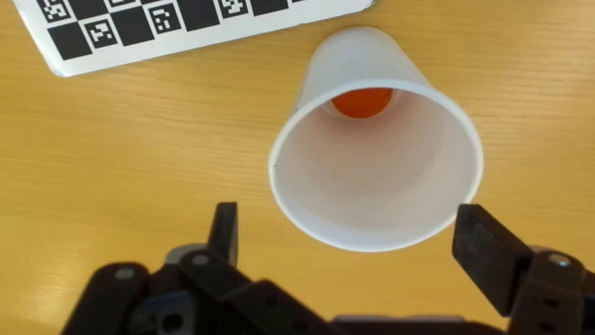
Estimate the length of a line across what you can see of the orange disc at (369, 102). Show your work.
Actual span ≈ 3.5 cm
Edges: (335, 107), (390, 100)
Apparent span = √((390 - 335)² + (107 - 100)²) = 55 px
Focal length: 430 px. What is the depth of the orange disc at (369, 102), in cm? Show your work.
Distance from the camera = focal length × actual span / apparent span = 430 × 3.5 / 55 = 27.4 cm
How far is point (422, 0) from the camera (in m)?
0.242
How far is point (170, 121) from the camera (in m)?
0.307
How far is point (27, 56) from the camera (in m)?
0.289
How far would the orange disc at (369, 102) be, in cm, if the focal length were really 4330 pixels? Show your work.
Distance from the camera = focal length × actual span / apparent span = 4330 × 3.5 / 55 = 275.5 cm
